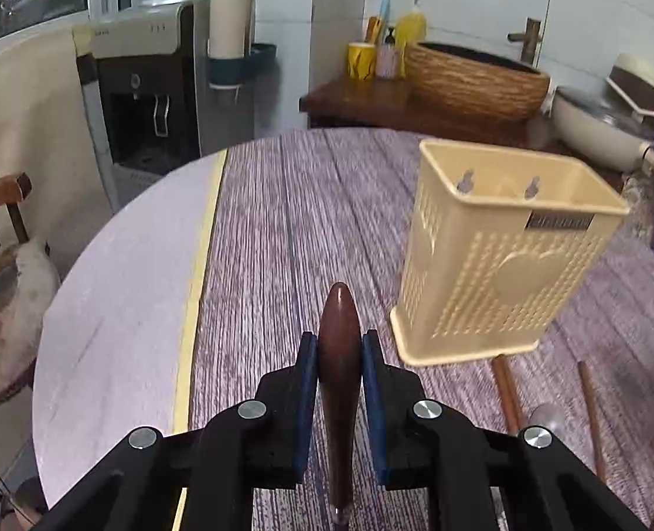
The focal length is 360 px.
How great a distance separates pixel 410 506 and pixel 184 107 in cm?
76.5

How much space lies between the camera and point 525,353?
0.897 feet

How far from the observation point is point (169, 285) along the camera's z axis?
315 millimetres

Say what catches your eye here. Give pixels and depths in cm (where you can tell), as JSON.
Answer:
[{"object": "cream perforated utensil holder", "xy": [504, 262], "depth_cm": 19.3}, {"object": "water dispenser", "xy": [146, 92]}, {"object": "spoon", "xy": [542, 414], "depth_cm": 21.7}, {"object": "woven bowl", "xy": [474, 80], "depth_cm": 63.5}, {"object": "round table", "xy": [281, 221], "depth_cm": 39.9}, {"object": "pan", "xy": [598, 127], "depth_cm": 55.1}]

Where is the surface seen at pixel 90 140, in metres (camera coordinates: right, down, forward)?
(-0.630, -0.319, 0.760)

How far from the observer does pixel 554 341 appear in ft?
0.928

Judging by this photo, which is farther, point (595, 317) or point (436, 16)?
point (436, 16)

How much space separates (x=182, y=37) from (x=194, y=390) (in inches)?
25.59

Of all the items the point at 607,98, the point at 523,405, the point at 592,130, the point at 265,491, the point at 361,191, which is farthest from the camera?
the point at 607,98

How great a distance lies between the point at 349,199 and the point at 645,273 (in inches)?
17.21

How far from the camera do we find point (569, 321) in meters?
0.300

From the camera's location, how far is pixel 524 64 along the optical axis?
2.537 ft

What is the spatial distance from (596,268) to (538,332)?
0.649ft

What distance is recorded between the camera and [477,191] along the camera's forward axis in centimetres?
23.3

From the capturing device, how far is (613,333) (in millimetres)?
285

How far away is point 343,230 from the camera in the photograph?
0.389 m

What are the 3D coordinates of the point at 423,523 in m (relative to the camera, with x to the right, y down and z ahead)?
(0.058, 0.162, 0.176)

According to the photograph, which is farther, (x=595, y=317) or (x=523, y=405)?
(x=595, y=317)
